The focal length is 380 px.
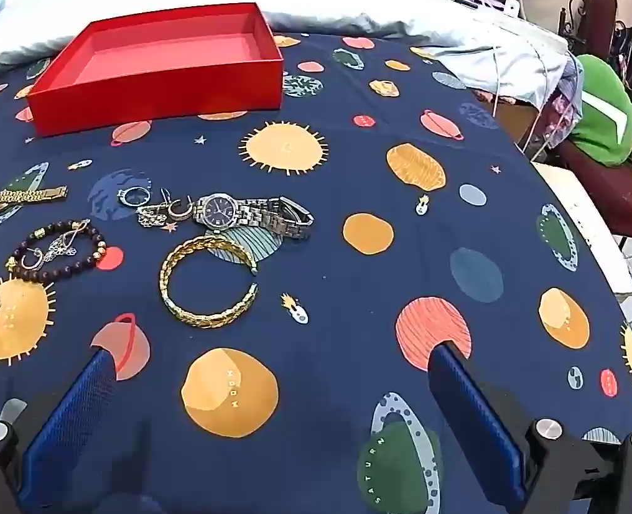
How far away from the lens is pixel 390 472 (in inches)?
6.27

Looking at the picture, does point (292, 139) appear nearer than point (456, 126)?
Yes

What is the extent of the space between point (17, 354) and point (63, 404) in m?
0.145

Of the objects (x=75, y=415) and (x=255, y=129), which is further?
(x=255, y=129)

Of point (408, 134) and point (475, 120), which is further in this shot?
point (475, 120)

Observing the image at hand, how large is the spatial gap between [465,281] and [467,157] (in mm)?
147

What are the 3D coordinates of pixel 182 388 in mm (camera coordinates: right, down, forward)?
(-64, 66, 175)

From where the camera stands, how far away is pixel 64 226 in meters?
0.224

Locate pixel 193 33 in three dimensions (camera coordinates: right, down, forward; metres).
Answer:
(-0.164, -0.313, 0.454)

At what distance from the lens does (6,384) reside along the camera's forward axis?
0.502 feet

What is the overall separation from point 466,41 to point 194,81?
1.654ft

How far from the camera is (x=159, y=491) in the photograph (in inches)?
5.53

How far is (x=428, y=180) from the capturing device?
0.973 feet

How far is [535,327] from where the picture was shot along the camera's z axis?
0.719 ft

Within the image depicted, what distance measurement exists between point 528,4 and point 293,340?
140.9 centimetres

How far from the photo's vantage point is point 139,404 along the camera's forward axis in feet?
0.542

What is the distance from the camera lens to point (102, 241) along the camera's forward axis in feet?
0.731

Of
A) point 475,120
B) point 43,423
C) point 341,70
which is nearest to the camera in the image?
point 43,423

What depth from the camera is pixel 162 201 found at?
9.93 inches

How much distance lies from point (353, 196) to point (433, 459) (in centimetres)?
18.3

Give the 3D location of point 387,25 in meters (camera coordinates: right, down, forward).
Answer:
(0.122, -0.359, 0.522)

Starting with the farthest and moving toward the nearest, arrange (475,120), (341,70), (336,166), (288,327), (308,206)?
(341,70), (475,120), (336,166), (308,206), (288,327)

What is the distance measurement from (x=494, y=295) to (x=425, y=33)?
1.632 ft
